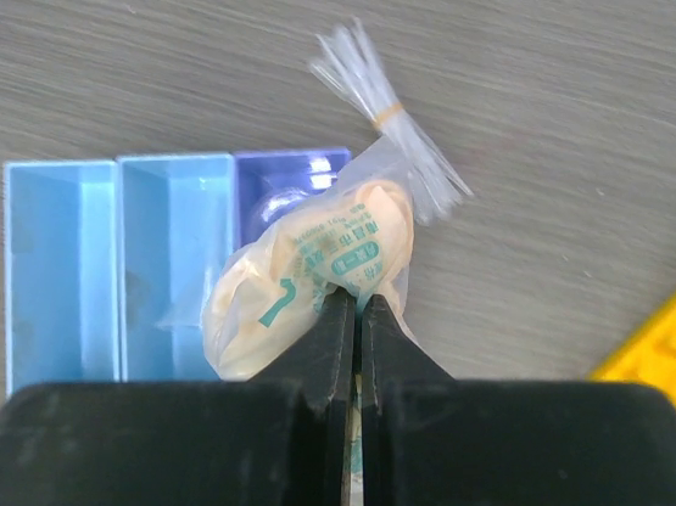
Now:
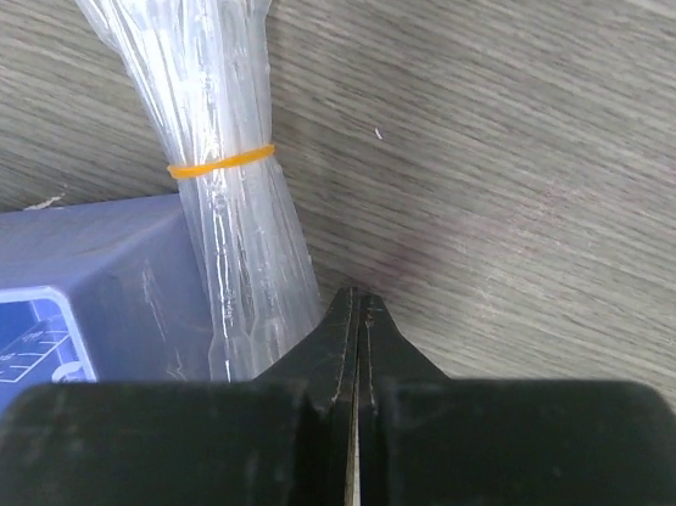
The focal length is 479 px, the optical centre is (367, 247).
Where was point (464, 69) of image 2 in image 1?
[435, 111]
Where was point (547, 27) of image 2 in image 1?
[460, 96]
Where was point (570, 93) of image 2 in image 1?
[472, 115]
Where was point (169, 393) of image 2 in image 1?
on the gripper
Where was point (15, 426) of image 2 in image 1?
on the gripper
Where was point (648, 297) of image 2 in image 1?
[522, 186]
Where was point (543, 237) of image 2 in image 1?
[476, 167]
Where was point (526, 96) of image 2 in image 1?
[458, 117]
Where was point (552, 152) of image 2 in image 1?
[471, 135]
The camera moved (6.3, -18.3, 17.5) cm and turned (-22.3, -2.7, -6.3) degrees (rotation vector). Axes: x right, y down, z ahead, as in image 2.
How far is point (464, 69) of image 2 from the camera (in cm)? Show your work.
In image 1: (435, 111)
Lens distortion: small
With the camera's turn undone = (435, 111) rotated by (22.3, 2.7, 6.3) degrees = (506, -119)
Shift in y = -119 - 69 = -188 px
Pixels from centre = -119 - 247 = -366 px
Depth = (focal length * move down - pixels from centre * move ahead) / shift = (479 * (-18.3) - (-366) * 17.5) / (-188) = (-8765.7 - (-6405)) / (-188) = -2360.7 / (-188) = 12.6 cm
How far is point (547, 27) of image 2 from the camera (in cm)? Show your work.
In image 1: (460, 96)
Lens distortion: small
With the camera's turn undone = (460, 96) rotated by (22.3, 2.7, 6.3) degrees = (541, -139)
Shift in y = -139 - 27 = -166 px
Pixels from centre = -139 - 247 = -386 px
Depth = (focal length * move down - pixels from centre * move ahead) / shift = (479 * (-18.3) - (-386) * 17.5) / (-166) = (-8765.7 - (-6755)) / (-166) = -2010.7 / (-166) = 12.1 cm
